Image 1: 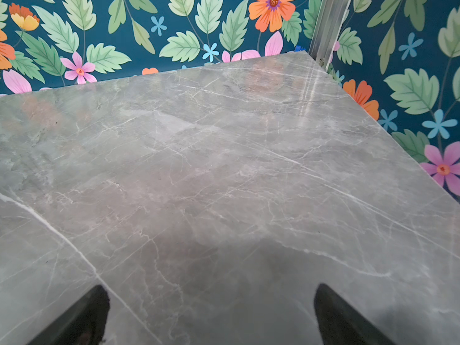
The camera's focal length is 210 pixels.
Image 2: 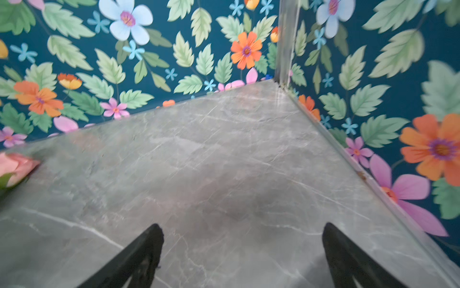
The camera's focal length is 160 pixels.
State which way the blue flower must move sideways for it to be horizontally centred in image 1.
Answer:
Left.
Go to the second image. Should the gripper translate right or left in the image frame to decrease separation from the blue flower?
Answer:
Left.
